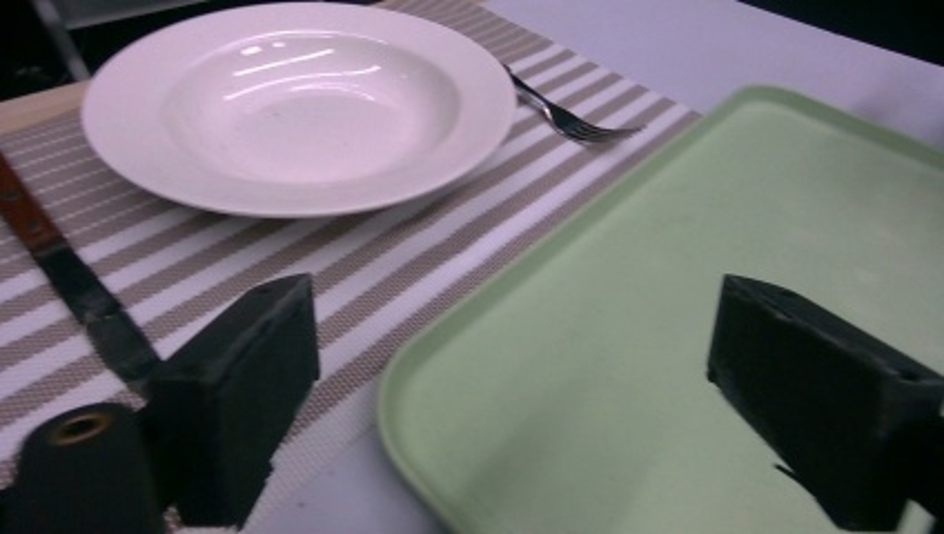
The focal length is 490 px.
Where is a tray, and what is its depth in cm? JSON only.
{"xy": [562, 428], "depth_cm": 17.3}
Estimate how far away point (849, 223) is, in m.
0.269
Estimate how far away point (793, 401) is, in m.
0.074
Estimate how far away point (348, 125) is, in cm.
27.5
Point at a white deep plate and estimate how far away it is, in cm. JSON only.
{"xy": [279, 110], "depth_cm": 27.9}
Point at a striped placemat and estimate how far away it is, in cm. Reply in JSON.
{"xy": [395, 261], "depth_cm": 22.1}
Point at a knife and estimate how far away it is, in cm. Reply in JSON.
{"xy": [130, 357], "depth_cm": 17.7}
